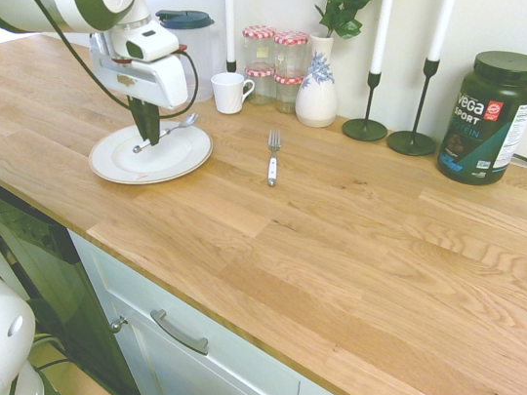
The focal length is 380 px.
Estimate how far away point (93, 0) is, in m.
0.446
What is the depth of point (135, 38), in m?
0.550
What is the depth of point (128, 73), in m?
0.618
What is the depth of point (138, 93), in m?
0.629
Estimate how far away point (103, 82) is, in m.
0.673
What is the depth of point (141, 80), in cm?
60.4
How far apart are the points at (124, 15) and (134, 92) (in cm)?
15.8
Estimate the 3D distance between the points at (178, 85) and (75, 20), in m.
0.165
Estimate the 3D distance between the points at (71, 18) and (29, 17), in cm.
5.7
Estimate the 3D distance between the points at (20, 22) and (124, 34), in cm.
12.9
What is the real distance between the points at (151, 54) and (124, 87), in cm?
12.4
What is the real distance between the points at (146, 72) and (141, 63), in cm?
2.3
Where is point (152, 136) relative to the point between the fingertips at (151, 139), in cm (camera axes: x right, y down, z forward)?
0.8, -0.4, -2.0
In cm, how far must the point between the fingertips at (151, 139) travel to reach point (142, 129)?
2.9
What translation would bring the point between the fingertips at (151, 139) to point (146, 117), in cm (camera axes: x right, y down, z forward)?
0.7, -3.1, -5.1
